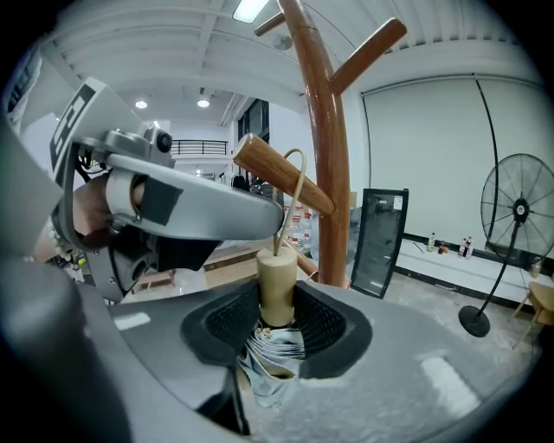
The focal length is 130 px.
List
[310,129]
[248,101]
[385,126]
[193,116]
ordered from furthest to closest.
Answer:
[193,116] > [248,101] > [310,129] > [385,126]

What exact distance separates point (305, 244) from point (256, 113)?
4984mm

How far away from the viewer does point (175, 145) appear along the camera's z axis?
493.8 centimetres

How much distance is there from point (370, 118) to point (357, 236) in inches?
68.96

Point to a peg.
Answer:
(267, 163)

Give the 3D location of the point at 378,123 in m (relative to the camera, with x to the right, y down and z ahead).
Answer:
(1.424, -1.323, 1.312)

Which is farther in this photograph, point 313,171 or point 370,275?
point 313,171

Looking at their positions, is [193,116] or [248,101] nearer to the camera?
[248,101]

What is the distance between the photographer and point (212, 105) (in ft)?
14.396

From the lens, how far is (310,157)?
2233mm

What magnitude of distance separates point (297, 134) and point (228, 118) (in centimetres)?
530.6

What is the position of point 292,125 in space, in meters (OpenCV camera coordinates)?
(0.321, -1.944, 2.427)

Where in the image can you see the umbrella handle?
(277,285)

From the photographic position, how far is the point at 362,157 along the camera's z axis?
1.508m

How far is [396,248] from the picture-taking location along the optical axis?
2.729 feet

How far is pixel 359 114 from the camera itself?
1.362 metres

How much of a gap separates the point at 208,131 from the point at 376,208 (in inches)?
304.64

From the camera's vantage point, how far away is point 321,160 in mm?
110

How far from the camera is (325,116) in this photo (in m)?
0.094
